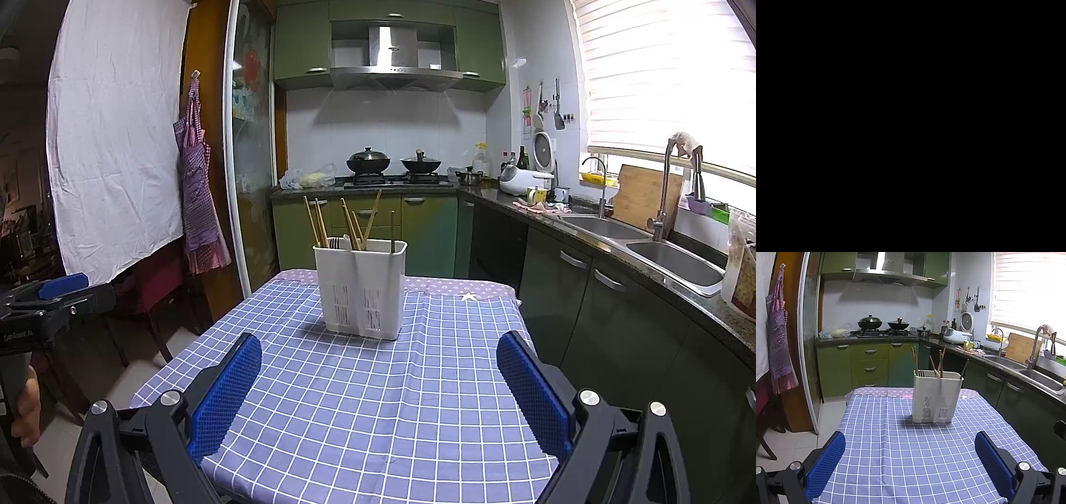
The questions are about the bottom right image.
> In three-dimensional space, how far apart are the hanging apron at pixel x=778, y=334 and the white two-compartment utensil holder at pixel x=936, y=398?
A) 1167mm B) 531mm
A
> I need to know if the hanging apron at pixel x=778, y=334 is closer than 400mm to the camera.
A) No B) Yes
A
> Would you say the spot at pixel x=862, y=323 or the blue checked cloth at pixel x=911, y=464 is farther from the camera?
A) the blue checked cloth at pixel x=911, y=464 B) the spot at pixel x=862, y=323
B
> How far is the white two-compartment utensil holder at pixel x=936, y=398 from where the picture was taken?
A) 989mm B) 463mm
B
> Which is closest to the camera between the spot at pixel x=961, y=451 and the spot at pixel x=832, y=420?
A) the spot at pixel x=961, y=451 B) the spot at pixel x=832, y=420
A
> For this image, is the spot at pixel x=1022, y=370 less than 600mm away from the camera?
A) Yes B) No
B
